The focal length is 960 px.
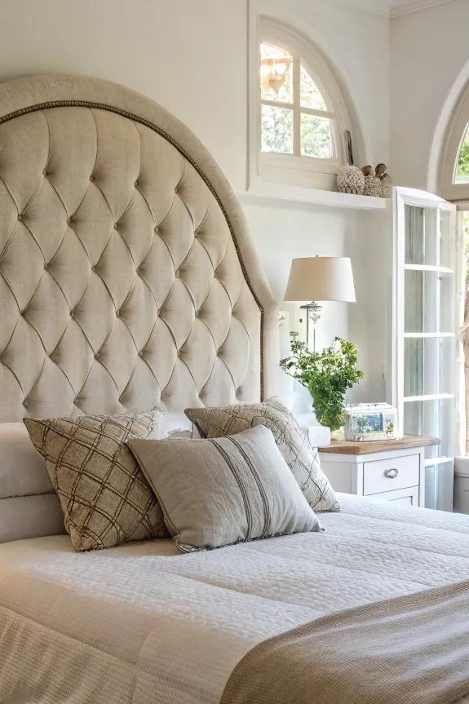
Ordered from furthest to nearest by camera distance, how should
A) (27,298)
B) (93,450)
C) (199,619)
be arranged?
1. (27,298)
2. (93,450)
3. (199,619)

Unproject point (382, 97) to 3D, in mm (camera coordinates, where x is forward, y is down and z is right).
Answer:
(4930, -1286, 742)

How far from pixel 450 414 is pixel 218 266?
1615mm

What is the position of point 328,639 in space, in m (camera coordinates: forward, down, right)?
(1.77, 0.53, 0.17)

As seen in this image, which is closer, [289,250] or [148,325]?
[148,325]

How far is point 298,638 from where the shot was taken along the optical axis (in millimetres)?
1782

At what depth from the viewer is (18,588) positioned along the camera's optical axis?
227 cm

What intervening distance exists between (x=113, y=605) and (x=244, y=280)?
2.15 m

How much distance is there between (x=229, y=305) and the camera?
3930 millimetres

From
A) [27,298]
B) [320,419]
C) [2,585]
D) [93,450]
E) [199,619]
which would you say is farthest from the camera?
[320,419]

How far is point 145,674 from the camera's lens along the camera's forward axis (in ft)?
6.12

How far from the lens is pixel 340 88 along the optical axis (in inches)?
187

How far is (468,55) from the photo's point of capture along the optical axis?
463 centimetres

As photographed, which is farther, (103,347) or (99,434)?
(103,347)

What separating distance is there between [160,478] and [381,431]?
1.89 metres

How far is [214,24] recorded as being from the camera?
4.07 meters

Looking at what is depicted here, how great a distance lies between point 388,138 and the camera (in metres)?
4.99

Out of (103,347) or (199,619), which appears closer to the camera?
(199,619)

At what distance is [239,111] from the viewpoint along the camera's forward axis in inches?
165

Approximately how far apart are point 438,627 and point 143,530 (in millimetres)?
1041

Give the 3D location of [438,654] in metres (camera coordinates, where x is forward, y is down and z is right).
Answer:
(1.72, 0.53, 0.36)

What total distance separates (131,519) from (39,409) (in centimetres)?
75

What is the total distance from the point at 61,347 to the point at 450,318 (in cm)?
228
